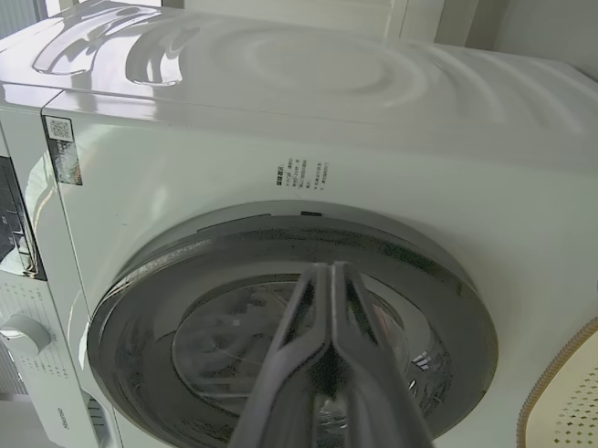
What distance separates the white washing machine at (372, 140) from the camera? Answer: 40.7 cm
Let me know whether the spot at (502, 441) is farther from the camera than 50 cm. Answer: yes
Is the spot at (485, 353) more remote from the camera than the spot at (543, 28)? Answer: no
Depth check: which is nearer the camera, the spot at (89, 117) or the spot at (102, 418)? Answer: the spot at (89, 117)
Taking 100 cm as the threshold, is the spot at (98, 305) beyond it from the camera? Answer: no
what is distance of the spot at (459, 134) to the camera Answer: 43.5 cm
